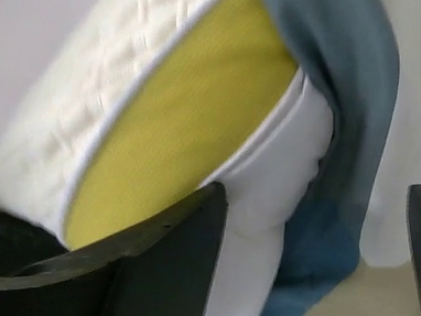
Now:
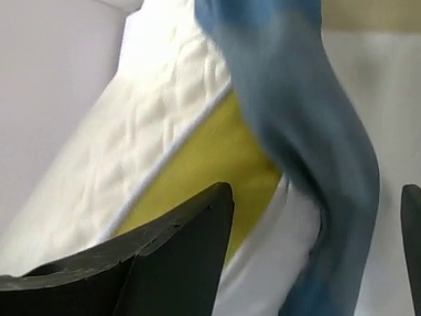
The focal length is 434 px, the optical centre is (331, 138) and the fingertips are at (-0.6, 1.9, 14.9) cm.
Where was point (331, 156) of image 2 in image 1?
[350, 51]
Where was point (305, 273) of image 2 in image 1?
[315, 186]
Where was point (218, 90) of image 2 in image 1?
out of view
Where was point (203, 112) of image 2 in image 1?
out of view
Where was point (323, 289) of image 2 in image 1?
[331, 208]
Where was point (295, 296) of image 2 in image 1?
[303, 217]
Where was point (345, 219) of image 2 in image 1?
[359, 127]
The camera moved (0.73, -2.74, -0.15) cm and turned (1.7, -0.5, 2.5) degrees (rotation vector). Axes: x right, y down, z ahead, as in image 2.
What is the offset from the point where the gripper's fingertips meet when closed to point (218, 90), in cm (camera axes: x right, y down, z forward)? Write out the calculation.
Match in image 1: out of view, so can't triangulate
Depth by eye ≈ 14.4 cm
Right of the camera = (x − centre x) × depth ÷ focal length = (218 − 331) × 14.4 ÷ 434 = -3.7 cm
Down from the camera = (y − centre y) × depth ÷ focal length = (90 − 138) × 14.4 ÷ 434 = -1.6 cm
Offset = (right, down, depth) − fingertips = (-3.7, -1.6, 14.4) − (-0.6, 1.9, 14.9) = (-3.1, -3.5, -0.5) cm
Between the fingers? no
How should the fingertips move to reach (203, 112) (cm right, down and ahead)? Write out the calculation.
Match in image 1: out of view, so can't triangulate
Depth by eye ≈ 14.2 cm
Right of the camera = (x − centre x) × depth ÷ focal length = (203 − 331) × 14.2 ÷ 434 = -4.2 cm
Down from the camera = (y − centre y) × depth ÷ focal length = (112 − 138) × 14.2 ÷ 434 = -0.9 cm
Offset = (right, down, depth) − fingertips = (-4.2, -0.9, 14.2) − (-0.6, 1.9, 14.9) = (-3.6, -2.8, -0.7) cm
Between the fingers? no
